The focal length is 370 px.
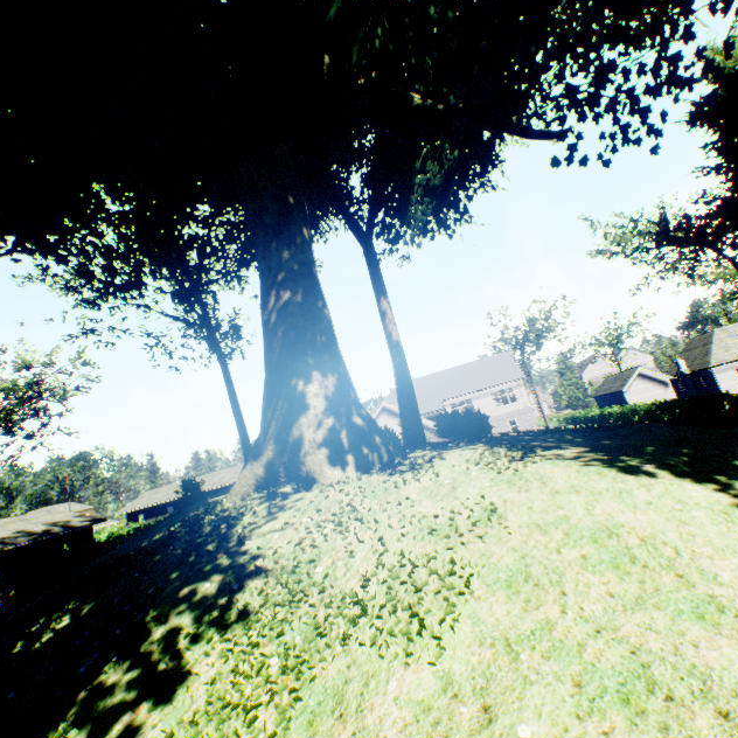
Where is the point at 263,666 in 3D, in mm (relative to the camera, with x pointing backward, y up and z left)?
(-3974, -3169, 1127)

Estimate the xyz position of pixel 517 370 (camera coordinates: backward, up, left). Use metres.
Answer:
(-46.10, -0.24, -18.38)

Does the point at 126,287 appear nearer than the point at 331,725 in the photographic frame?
No

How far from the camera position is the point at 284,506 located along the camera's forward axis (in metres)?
8.03

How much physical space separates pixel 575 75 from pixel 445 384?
41.6m

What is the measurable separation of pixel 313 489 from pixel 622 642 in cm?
648

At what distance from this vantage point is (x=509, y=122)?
32.2 feet

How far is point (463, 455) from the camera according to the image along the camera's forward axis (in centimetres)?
895

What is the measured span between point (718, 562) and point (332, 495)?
602 centimetres

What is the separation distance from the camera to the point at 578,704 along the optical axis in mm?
2729

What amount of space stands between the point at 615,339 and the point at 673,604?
70.9 m

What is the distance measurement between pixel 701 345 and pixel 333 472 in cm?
6178

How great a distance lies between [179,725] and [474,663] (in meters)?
3.08

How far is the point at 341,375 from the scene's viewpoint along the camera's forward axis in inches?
401

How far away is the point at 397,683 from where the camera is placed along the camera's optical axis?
3.34 metres

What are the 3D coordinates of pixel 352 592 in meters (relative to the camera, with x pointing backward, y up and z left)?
(-4.58, -2.75, 0.21)

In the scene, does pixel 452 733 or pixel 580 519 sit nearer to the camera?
pixel 452 733

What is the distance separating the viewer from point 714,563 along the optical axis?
401 centimetres

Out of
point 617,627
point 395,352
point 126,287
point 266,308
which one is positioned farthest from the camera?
point 126,287

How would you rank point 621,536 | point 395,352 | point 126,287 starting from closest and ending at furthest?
point 621,536 < point 395,352 < point 126,287

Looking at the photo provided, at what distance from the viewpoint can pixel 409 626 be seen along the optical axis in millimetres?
3956

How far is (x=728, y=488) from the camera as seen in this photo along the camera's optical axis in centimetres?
554

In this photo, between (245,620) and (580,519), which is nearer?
(245,620)
